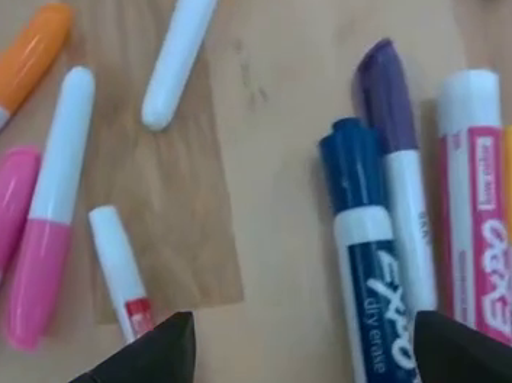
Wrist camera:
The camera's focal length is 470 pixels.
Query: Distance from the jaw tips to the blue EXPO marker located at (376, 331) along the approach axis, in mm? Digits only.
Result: 18
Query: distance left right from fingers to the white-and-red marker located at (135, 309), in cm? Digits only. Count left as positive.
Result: +4.7
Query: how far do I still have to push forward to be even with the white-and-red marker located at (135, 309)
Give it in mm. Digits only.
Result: 26
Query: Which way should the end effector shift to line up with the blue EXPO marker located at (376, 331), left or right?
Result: right
